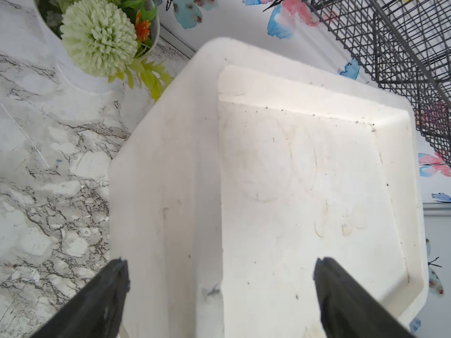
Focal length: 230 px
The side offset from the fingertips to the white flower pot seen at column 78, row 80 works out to 7.4 inches left.
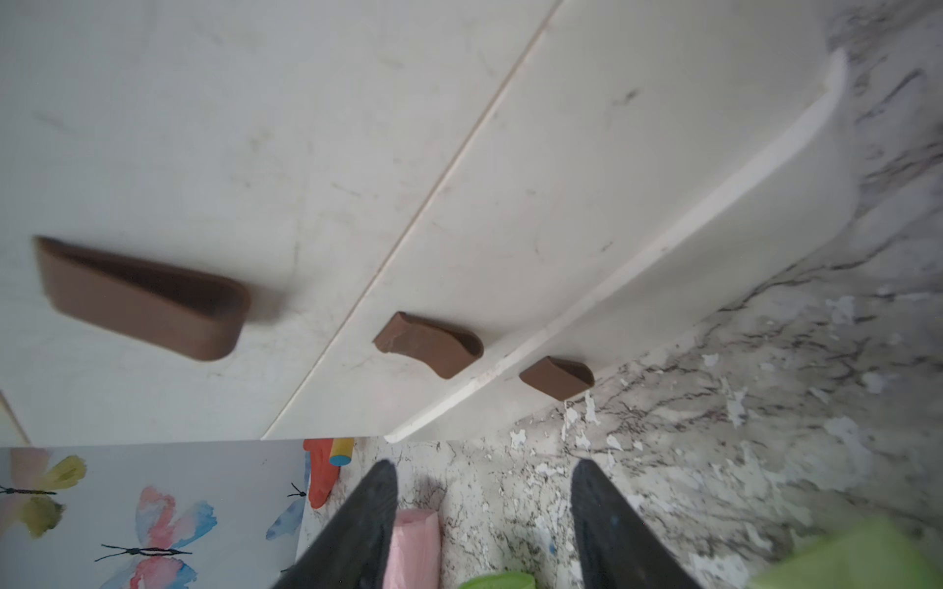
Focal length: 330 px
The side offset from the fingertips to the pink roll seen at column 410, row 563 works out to 1.9 inches left.
